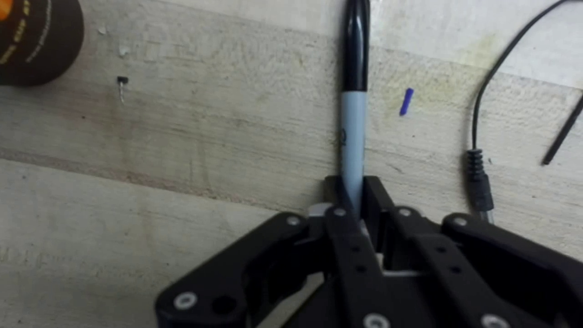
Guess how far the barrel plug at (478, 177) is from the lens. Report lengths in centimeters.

Estimated at 16.8 cm.

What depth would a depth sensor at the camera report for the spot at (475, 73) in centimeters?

It's about 17.1 cm away.

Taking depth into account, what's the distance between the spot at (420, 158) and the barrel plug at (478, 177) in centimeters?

I get 2.9 cm.

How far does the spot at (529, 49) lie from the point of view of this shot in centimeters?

17.0 cm.

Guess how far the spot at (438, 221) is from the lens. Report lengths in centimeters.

Roughly 17.7 cm.

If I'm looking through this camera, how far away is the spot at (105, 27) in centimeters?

About 16.5 cm from the camera.

